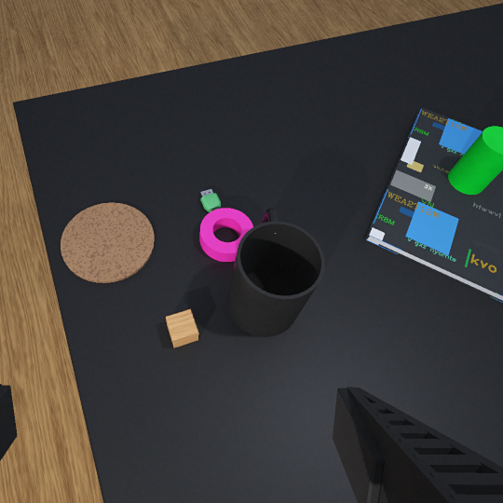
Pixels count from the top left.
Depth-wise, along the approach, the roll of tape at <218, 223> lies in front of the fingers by 360 millimetres.
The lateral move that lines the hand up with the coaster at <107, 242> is 109 millimetres left.
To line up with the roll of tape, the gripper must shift right.
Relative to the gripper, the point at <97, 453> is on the left.
